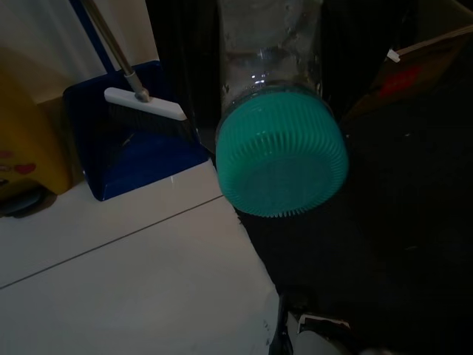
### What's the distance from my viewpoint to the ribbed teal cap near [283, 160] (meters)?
The depth is 0.061 m.

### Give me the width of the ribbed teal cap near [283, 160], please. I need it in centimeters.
2.9 cm wide.

